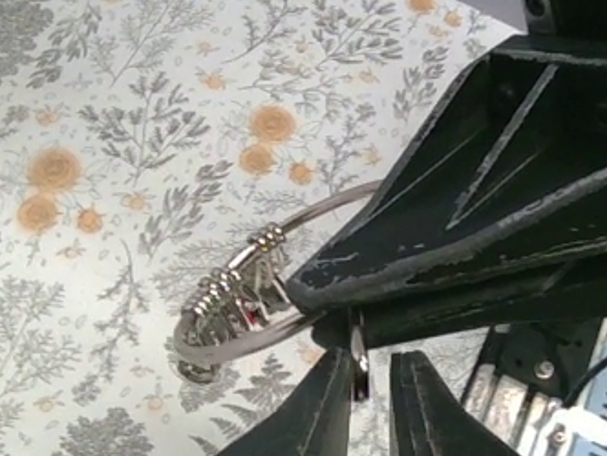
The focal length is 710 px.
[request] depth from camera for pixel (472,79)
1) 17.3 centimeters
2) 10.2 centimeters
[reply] 1
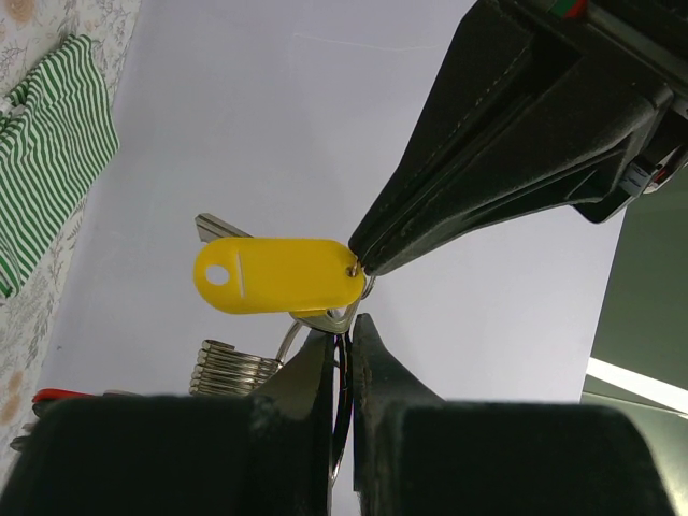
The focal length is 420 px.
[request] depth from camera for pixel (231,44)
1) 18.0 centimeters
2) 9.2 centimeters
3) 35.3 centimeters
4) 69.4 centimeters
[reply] 4
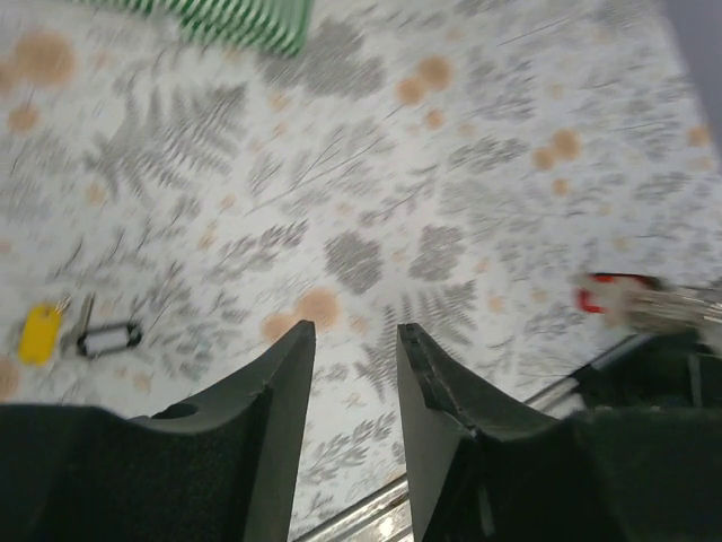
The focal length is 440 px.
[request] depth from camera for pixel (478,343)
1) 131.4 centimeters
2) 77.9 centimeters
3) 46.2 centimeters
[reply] 3
